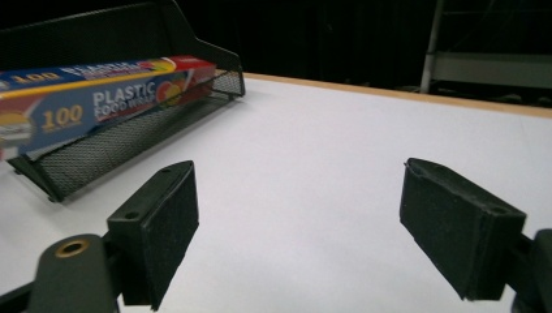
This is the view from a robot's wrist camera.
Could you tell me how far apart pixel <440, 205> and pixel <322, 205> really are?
0.18 meters
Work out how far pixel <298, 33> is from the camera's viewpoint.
1.67 meters
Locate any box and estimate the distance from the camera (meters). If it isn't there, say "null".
<98, 106>, 0.29 meters
